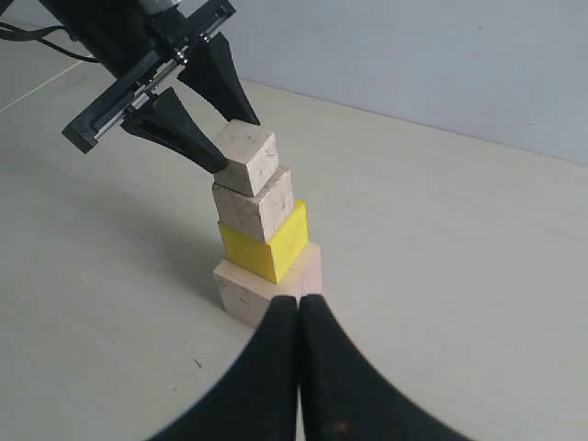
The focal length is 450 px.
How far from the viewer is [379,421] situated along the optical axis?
0.210 feet

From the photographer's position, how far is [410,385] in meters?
0.440

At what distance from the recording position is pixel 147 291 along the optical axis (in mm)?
550

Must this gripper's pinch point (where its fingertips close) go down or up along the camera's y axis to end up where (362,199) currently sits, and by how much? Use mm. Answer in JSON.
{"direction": "up", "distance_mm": 39}

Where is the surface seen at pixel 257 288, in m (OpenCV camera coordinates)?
(-0.034, 0.082, 0.438)

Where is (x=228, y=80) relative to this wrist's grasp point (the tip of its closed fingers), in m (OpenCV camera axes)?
(-0.051, -0.129, 0.230)

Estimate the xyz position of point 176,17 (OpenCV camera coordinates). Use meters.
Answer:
(-0.082, -0.131, 0.323)

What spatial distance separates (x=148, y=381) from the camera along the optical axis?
47.0 cm

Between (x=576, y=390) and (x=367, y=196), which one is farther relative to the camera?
(x=367, y=196)

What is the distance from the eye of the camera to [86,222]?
641 millimetres

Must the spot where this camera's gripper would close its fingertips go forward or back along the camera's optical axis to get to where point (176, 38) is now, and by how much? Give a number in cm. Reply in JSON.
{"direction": "forward", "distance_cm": 19.4}

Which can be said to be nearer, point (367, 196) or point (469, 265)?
point (469, 265)

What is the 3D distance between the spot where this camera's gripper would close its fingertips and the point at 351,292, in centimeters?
41.0

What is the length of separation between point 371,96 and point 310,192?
21.8 centimetres

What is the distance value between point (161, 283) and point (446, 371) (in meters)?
0.337

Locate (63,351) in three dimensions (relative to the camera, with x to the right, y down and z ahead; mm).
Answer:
(-252, 163, 504)

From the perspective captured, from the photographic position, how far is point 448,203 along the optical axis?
0.605m

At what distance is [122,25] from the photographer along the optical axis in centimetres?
31.4

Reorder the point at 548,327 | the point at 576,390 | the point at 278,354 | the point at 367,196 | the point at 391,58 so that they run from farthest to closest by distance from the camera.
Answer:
the point at 391,58
the point at 367,196
the point at 548,327
the point at 576,390
the point at 278,354

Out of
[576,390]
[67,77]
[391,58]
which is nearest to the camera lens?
[576,390]

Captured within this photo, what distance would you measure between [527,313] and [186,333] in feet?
1.209

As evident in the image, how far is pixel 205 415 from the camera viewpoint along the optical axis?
0.066 metres

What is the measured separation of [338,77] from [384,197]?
0.249 metres

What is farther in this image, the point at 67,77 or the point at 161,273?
the point at 67,77

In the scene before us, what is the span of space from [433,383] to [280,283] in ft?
0.576

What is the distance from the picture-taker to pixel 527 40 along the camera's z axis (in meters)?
0.565
